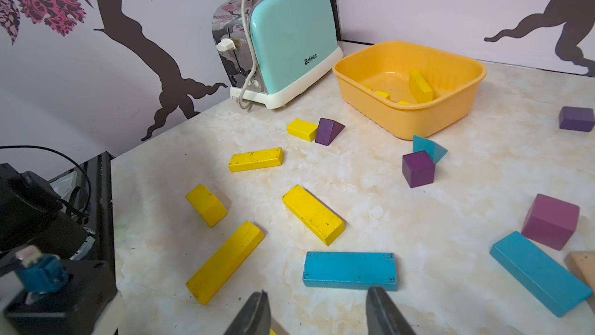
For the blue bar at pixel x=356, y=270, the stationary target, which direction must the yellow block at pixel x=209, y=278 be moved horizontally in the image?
right
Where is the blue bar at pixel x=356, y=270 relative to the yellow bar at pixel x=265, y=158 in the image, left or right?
right
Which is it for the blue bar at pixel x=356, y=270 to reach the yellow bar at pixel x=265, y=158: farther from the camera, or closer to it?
farther
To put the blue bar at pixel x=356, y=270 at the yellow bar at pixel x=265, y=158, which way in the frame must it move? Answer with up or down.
up
